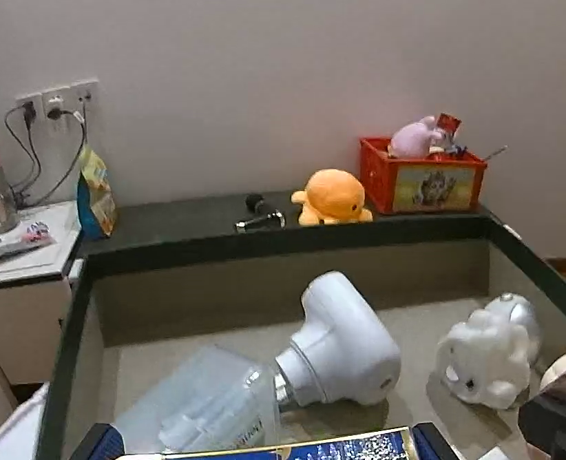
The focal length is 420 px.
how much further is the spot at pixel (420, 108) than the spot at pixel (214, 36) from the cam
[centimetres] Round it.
20 cm.
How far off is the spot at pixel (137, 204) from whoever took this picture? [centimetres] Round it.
122 cm.
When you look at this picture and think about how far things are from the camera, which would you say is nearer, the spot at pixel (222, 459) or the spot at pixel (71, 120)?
The spot at pixel (222, 459).
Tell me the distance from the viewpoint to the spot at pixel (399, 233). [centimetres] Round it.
27 cm.
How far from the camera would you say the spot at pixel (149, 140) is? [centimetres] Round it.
115 cm.
